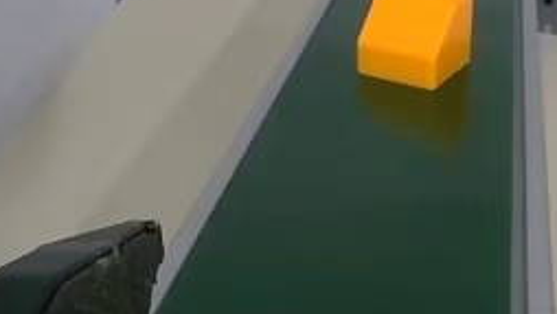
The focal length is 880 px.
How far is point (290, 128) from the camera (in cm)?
25.6
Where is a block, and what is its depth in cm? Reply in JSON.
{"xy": [413, 42], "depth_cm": 28.0}
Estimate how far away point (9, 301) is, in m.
0.074
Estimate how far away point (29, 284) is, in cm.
7.7
